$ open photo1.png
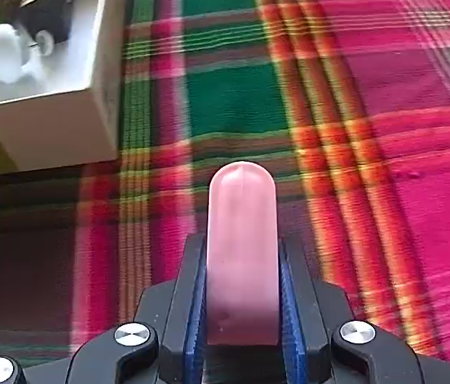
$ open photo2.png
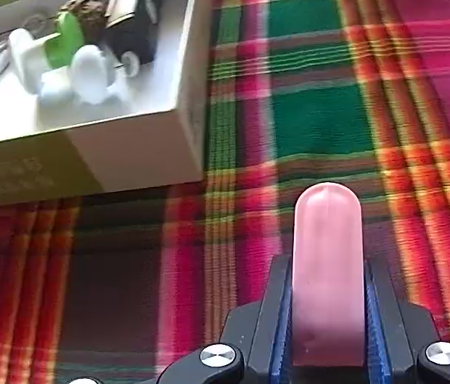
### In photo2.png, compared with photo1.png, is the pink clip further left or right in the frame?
right

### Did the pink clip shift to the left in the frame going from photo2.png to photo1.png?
yes

